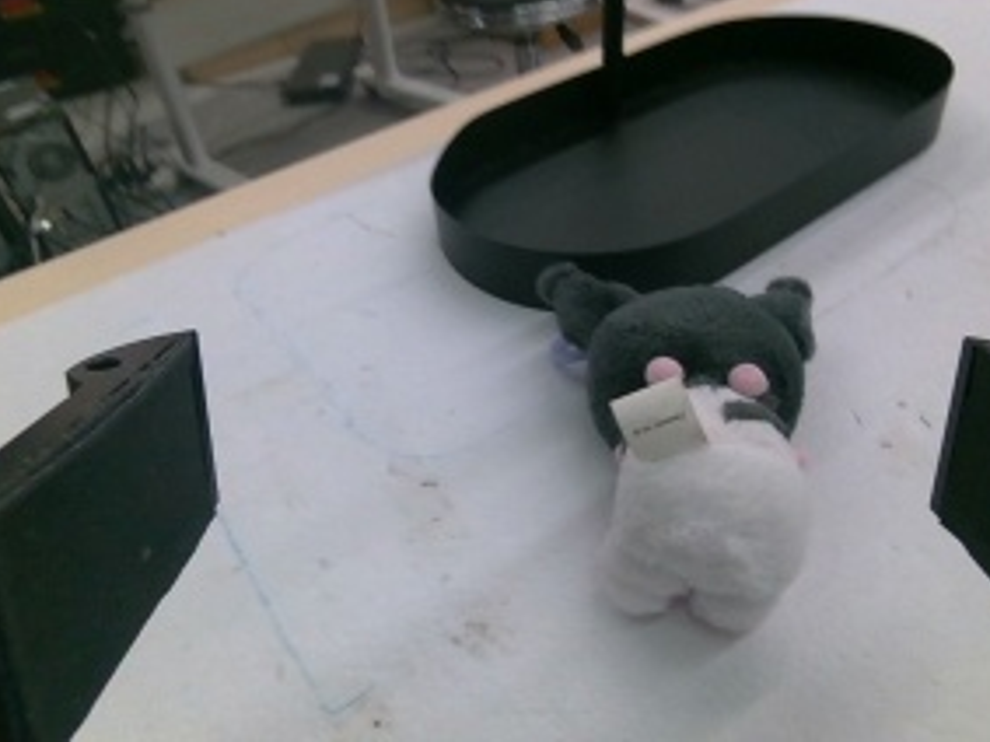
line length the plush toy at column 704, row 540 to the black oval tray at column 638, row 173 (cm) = 26
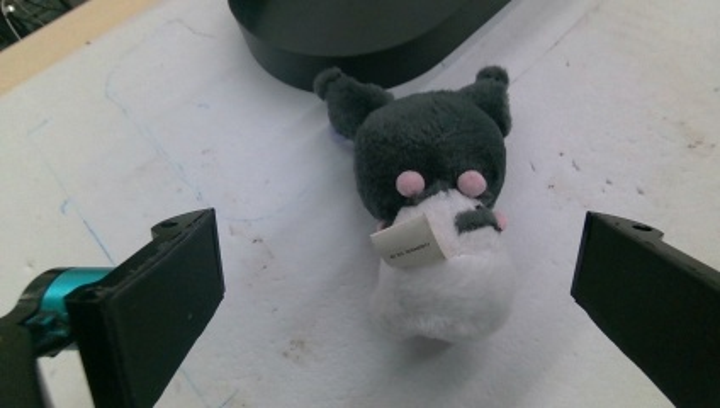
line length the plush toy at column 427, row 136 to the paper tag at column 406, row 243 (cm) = 5
